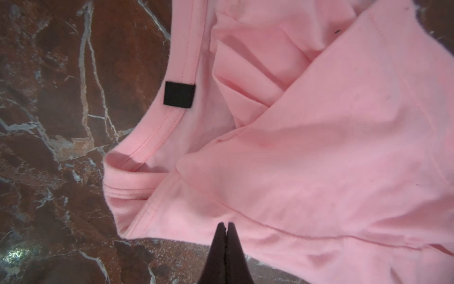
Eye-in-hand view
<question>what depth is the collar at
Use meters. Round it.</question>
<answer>0.12 metres</answer>
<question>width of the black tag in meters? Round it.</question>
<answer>0.02 metres</answer>
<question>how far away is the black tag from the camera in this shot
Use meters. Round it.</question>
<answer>0.11 metres</answer>
